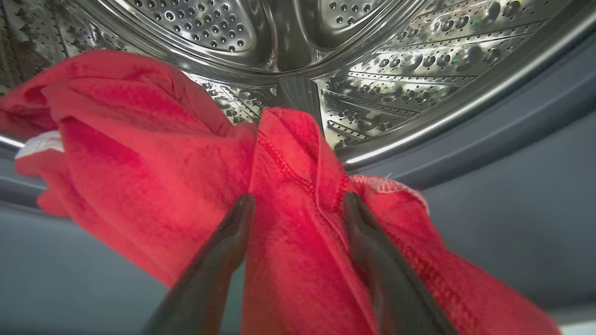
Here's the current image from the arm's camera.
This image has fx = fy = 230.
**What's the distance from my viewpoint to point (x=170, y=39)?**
31.4cm

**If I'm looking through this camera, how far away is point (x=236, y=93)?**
33.3cm

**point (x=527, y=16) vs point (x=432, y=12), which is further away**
point (x=432, y=12)

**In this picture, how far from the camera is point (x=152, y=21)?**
29.7cm

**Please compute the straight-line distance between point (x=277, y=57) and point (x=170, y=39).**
15.3cm

